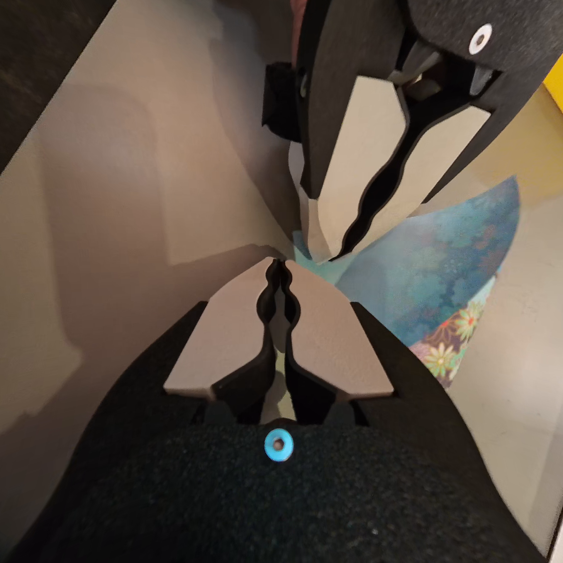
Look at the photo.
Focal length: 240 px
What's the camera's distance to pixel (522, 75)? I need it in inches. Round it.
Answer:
Looks like 3 inches.
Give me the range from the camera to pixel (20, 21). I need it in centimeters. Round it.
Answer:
About 10 centimeters from the camera.
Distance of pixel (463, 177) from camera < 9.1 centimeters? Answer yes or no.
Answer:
No
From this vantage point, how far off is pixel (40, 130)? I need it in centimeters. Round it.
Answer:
It's 11 centimeters away.
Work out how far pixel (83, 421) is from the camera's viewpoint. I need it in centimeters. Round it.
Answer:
The depth is 12 centimeters.
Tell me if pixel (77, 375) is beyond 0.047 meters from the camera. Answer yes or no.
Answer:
Yes
